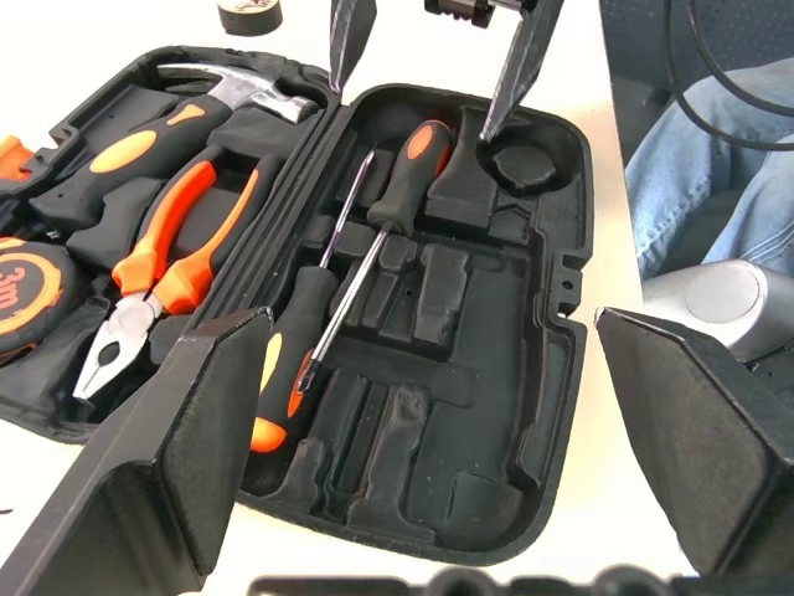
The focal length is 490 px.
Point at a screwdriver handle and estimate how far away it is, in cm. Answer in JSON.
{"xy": [423, 155], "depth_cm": 26.8}
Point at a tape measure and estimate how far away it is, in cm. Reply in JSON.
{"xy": [40, 278], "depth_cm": 21.6}
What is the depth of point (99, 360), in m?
0.199
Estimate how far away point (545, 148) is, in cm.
28.6
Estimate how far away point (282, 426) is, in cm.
19.0
